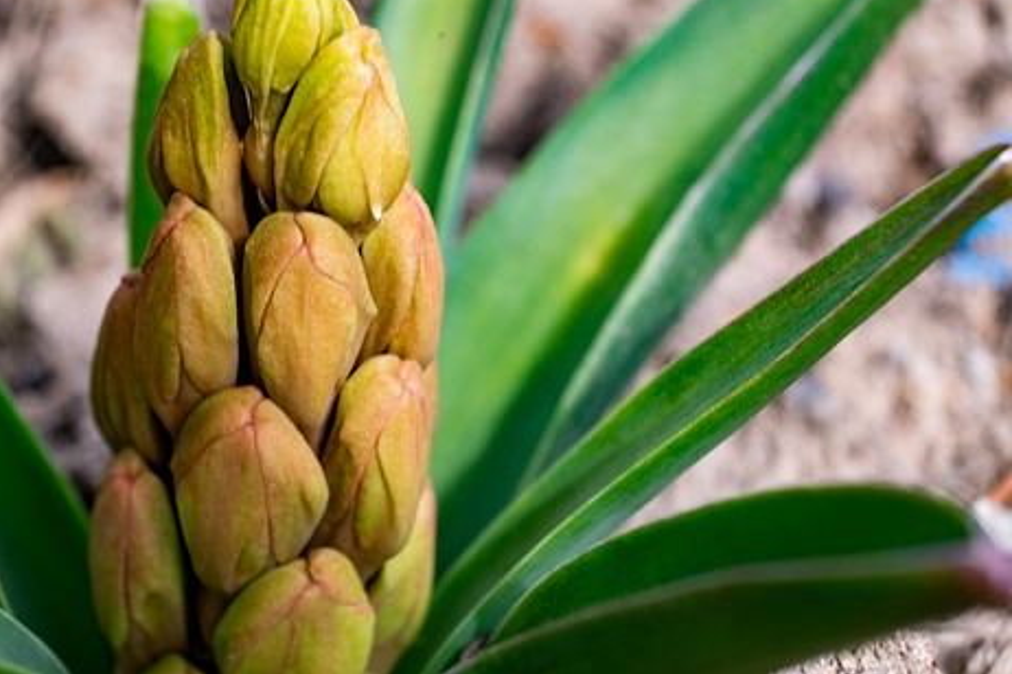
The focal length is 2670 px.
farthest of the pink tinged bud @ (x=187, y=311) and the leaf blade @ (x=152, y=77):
leaf blade
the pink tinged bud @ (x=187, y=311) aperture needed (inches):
0.3
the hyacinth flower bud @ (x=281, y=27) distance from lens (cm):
21.6
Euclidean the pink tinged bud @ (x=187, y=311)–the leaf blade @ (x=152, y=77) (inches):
2.1
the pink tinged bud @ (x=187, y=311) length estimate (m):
0.020
